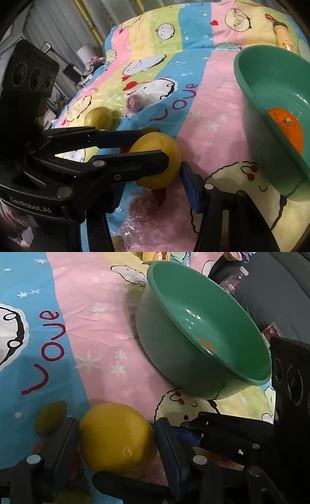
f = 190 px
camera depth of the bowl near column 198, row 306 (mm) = 320
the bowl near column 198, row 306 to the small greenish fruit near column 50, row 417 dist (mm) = 293
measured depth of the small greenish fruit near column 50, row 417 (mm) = 122
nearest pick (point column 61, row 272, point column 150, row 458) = point column 150, row 458
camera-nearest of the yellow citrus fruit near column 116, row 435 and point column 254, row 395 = yellow citrus fruit near column 116, row 435
